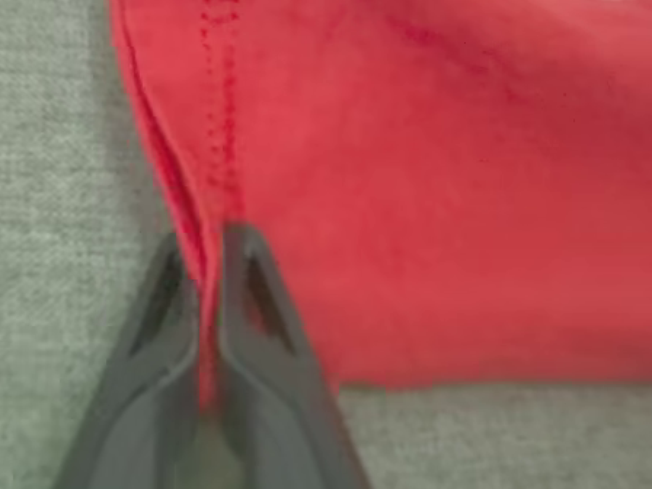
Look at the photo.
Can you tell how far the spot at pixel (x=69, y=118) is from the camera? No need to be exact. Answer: Depth: 10 cm.
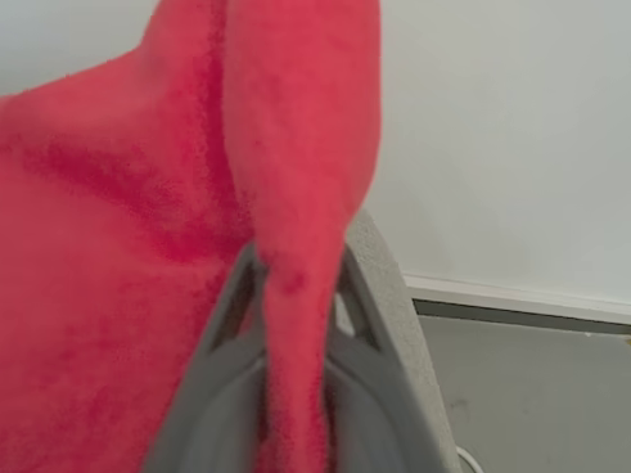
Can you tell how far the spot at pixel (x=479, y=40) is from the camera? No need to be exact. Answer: Depth: 40 cm.
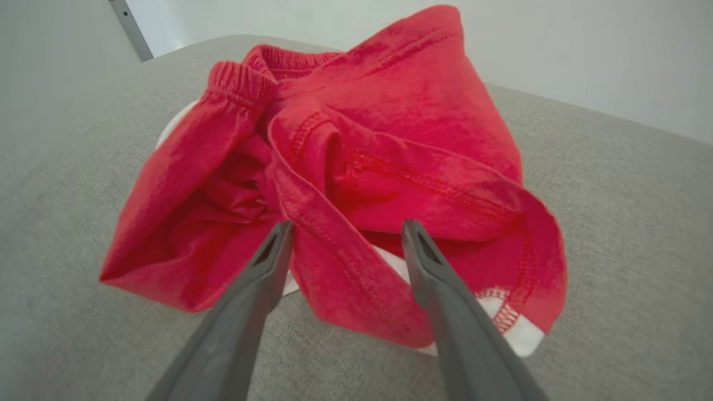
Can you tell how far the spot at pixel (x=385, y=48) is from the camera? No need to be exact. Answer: Depth: 14 cm.
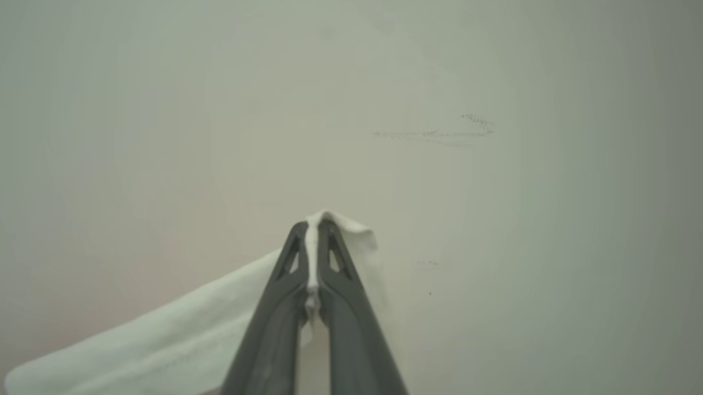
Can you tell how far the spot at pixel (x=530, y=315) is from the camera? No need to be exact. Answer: Depth: 29 cm.
